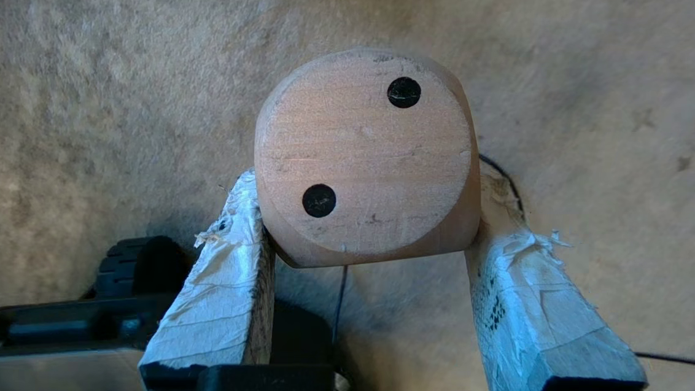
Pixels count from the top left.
Between the surface at column 75, row 297 and the surface at column 268, row 1, the one that comes first in depth is the surface at column 268, row 1.
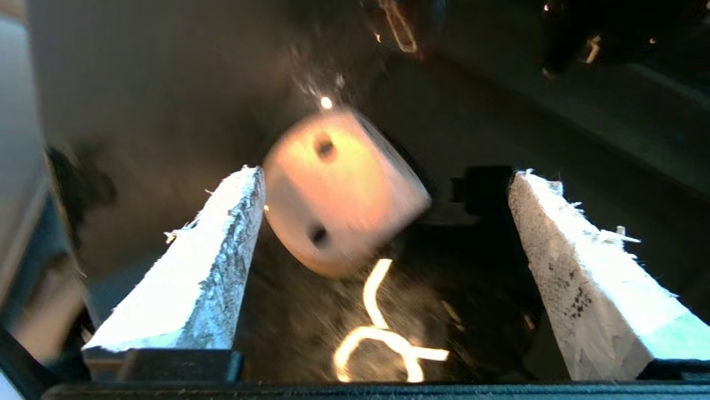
Between the surface at column 21, row 188 and the surface at column 19, row 48, the one that comes first in depth is the surface at column 19, row 48.
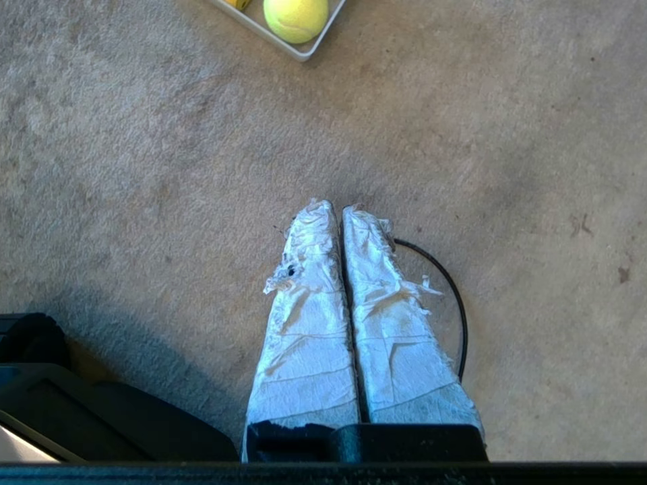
Between the surface at column 63, row 414 and the surface at column 80, row 337, the one that comes first in depth is the surface at column 63, row 414.
